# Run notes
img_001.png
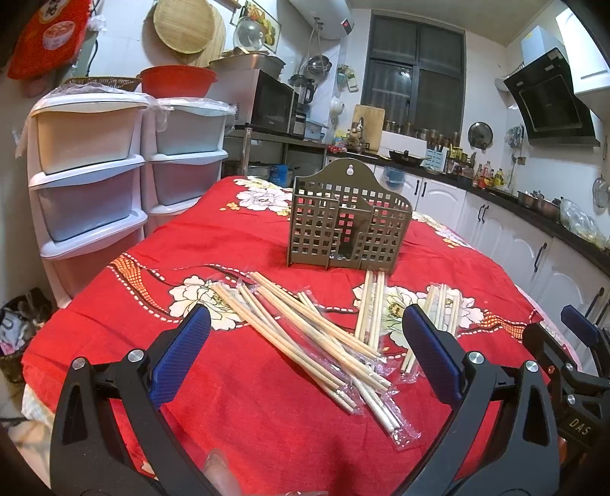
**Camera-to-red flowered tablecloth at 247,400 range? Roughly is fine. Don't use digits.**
Fourteen centimetres

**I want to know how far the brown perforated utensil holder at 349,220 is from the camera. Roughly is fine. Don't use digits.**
Thirty-two centimetres

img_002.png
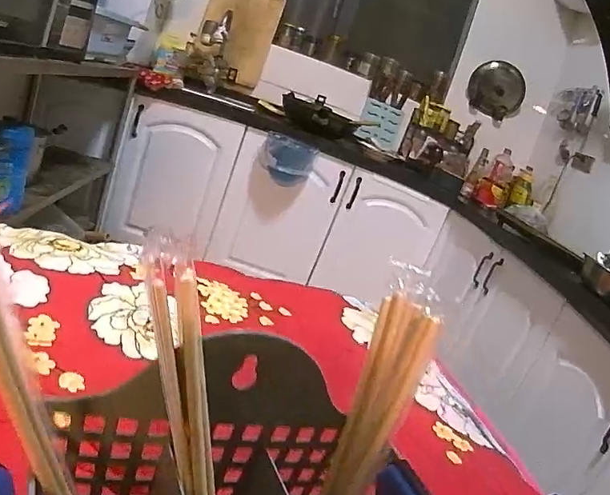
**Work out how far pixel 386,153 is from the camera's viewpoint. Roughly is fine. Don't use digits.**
One hundred ninety-nine centimetres

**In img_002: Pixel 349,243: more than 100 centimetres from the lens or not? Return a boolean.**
True

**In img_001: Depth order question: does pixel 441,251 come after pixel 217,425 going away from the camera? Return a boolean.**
True

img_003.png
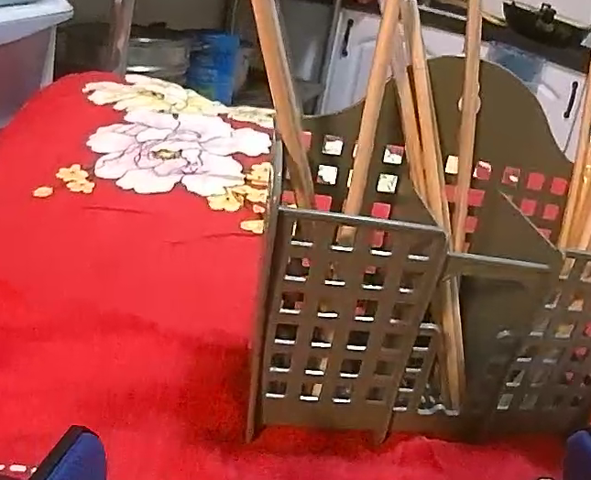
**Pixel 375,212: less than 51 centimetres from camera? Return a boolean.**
True

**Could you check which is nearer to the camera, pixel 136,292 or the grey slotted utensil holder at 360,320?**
The grey slotted utensil holder at 360,320

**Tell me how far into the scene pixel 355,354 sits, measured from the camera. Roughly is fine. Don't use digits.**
Twenty-two centimetres

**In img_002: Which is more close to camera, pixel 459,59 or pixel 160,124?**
Pixel 160,124

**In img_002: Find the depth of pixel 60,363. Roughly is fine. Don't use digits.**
Thirty-five centimetres

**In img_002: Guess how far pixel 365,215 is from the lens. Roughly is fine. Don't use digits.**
One hundred eighty-four centimetres

